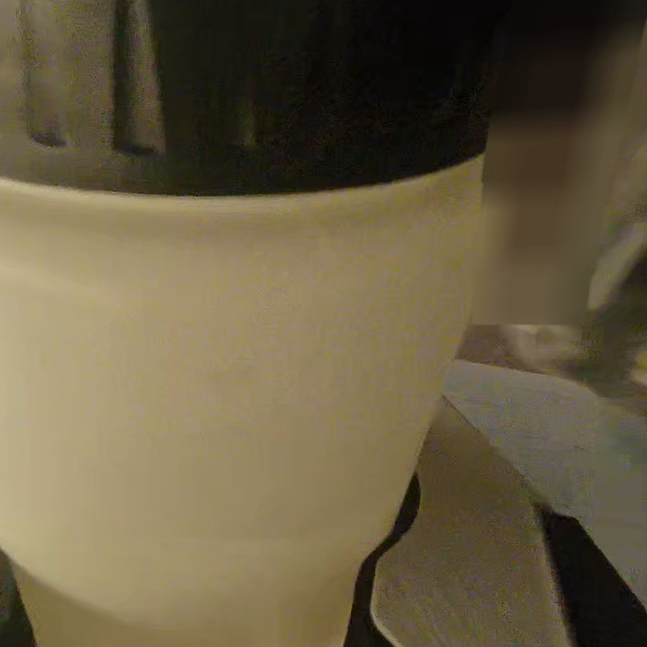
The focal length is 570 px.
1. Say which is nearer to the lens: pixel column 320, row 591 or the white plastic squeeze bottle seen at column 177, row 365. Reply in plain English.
Should be the white plastic squeeze bottle seen at column 177, row 365.
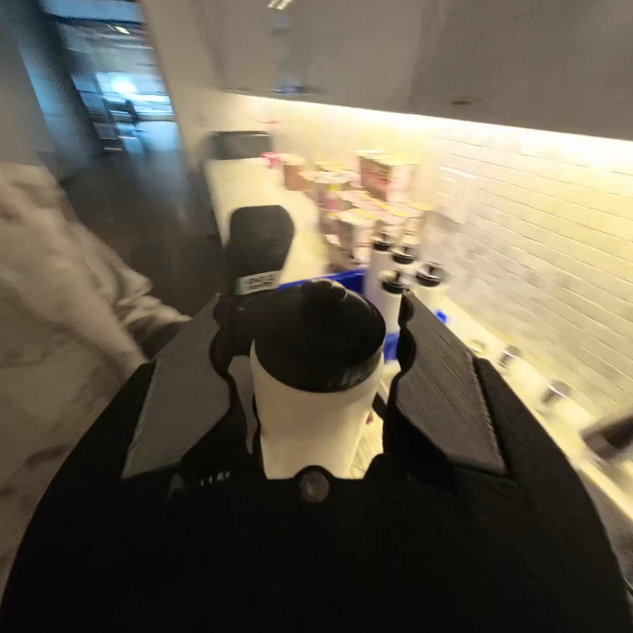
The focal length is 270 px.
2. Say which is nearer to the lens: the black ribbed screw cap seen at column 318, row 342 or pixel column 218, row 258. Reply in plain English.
Should be the black ribbed screw cap seen at column 318, row 342.
